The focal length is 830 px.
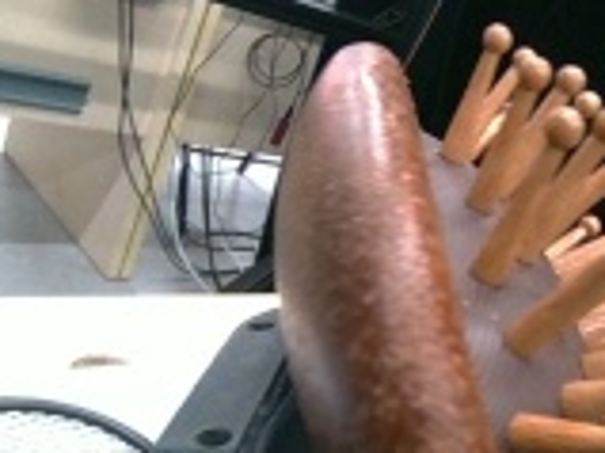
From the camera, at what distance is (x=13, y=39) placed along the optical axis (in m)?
1.460

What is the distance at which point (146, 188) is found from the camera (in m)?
1.713

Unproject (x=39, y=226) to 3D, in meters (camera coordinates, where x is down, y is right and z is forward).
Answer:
(0.007, -0.546, 1.885)

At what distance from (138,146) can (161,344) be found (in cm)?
118.2

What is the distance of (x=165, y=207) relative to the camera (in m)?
1.818

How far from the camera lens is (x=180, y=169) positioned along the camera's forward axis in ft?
5.747

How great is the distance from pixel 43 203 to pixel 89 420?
1789 millimetres

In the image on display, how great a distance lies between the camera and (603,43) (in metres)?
1.357

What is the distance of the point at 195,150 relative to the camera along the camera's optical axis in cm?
176.0

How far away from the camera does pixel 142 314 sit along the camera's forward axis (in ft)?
1.834

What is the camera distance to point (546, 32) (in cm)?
143.9

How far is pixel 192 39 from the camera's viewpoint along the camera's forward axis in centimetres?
160.3

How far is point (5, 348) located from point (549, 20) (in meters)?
1.205

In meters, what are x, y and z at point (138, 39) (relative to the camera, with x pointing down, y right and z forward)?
(-0.321, -0.276, 1.558)

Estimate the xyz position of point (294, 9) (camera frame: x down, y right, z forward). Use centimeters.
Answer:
(-32.8, -0.5, 132.2)
